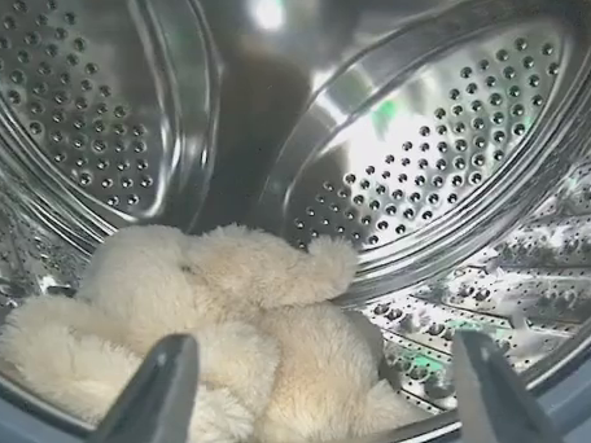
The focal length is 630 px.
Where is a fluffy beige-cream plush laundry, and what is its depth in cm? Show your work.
Position in the image: (227, 288)
Opposite edges: (0, 335), (379, 341)
Span in the image = √((379 − 0)² + (341 − 335)²) = 379 px
Physical span ≈ 21.7 cm
Distance = focal length × physical span ÷ span in the image = 630 × 21.7 ÷ 379 = 36.1 cm
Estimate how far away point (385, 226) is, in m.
0.56
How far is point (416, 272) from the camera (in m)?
0.55
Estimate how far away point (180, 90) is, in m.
0.48
